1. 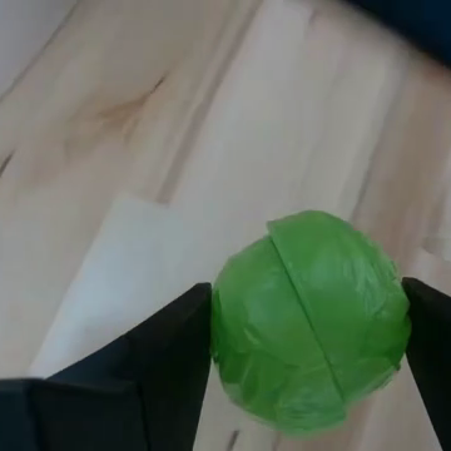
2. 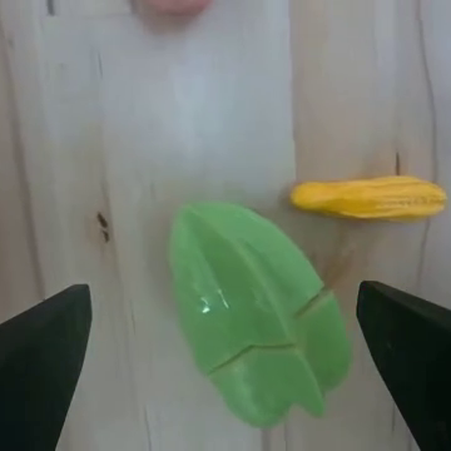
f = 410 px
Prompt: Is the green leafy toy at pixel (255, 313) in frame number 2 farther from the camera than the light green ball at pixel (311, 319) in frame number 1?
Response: yes

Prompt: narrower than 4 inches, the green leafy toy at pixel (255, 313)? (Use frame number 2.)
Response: yes

